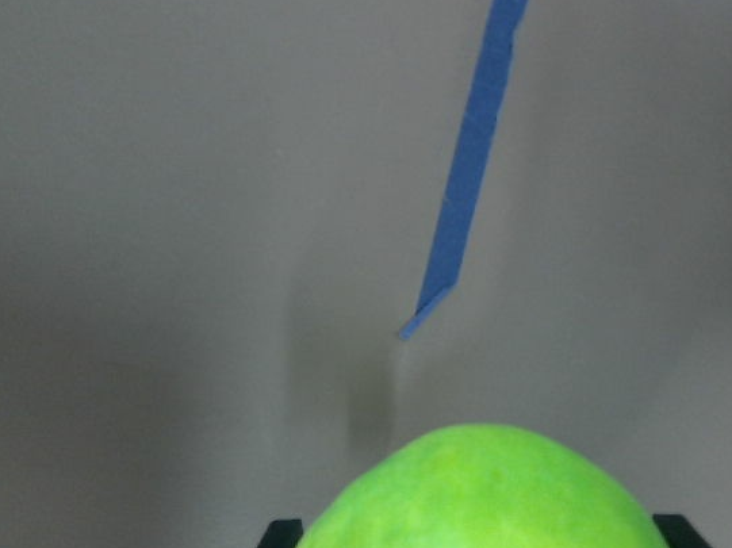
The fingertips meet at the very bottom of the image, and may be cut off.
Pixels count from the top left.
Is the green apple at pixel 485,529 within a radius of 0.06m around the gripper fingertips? yes
